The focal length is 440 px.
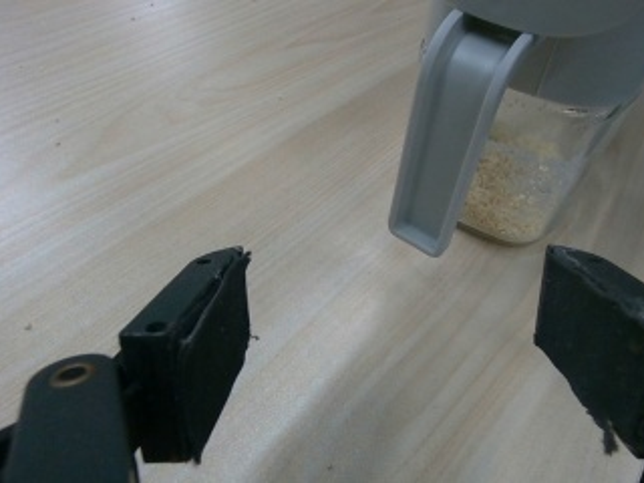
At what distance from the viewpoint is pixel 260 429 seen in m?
0.14

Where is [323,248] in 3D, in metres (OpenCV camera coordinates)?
(0.001, 0.003, 0.179)

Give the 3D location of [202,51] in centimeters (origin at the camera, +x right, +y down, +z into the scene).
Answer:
(-7.4, -12.0, 28.1)

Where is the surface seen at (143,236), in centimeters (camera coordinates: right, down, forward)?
(-7.2, -0.2, 18.4)

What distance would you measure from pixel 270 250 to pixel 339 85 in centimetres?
12.7

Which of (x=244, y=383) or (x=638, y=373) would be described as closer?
(x=638, y=373)

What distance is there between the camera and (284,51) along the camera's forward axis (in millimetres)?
282

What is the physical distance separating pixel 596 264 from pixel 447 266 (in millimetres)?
90

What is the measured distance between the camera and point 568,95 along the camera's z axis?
12.3 centimetres

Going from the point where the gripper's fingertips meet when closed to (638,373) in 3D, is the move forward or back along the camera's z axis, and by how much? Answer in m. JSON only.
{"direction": "back", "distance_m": 0.048}

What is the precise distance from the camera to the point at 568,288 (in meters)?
0.08

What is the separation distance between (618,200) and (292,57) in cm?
20.3

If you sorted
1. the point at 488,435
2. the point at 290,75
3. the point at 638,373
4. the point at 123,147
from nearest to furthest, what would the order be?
1. the point at 638,373
2. the point at 488,435
3. the point at 123,147
4. the point at 290,75

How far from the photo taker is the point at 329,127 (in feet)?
0.76

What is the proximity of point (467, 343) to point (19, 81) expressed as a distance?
10.72 inches

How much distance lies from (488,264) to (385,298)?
46 mm

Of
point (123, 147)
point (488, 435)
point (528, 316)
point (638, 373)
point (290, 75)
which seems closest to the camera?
point (638, 373)

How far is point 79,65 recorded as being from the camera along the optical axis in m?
0.27

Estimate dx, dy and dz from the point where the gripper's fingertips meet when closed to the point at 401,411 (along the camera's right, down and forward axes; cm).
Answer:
(0.6, 4.6, 2.4)

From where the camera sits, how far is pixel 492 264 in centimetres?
17.3

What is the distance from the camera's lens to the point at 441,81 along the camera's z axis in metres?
0.12

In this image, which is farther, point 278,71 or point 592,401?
point 278,71

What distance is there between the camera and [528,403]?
0.14 meters

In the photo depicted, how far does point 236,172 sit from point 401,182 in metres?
0.10

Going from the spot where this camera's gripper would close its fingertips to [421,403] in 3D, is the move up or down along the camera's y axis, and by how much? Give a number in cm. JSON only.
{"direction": "down", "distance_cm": 4.5}

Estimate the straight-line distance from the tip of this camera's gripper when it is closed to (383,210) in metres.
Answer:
0.08

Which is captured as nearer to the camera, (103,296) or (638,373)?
(638,373)
